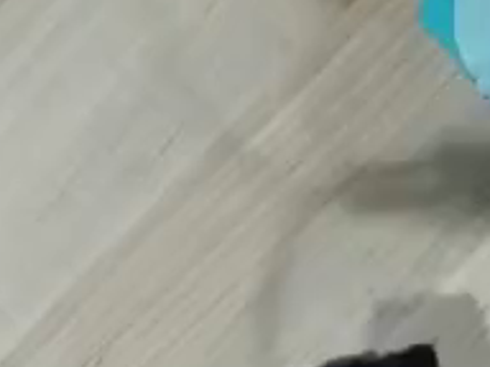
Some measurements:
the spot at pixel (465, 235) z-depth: 312 millimeters
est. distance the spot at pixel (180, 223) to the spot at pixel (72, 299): 50 millimeters
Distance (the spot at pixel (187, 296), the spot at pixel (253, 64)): 85 millimeters
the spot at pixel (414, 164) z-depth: 319 millimeters
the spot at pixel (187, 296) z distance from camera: 343 millimeters
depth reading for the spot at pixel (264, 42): 338 millimeters
